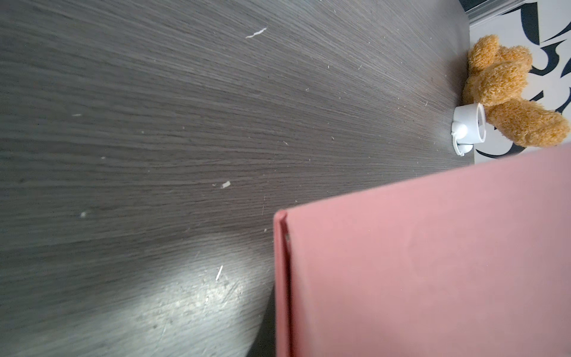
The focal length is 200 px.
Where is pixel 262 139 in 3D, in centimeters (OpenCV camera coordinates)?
(-2.5, -2.3, 16.2)

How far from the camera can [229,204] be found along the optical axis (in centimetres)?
14.5

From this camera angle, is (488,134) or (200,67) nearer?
(200,67)

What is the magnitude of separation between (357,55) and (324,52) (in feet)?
0.197

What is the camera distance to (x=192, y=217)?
130 millimetres

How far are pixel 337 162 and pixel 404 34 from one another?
0.856 feet

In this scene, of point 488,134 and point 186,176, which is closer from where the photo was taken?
point 186,176

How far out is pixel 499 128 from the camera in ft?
1.469

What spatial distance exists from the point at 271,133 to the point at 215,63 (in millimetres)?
61

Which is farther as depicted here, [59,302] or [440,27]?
[440,27]

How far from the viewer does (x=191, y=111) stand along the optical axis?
0.132 m

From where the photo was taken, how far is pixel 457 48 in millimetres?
499

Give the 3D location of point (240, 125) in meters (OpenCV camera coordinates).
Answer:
(-0.040, -0.032, 0.152)

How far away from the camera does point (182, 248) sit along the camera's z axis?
0.126 meters

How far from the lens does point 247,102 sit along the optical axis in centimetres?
15.6

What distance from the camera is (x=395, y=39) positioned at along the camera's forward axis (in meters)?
0.304

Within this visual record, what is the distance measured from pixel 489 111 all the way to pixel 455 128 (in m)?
0.106

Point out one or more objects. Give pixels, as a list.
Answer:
- raised pink panel [432,263]
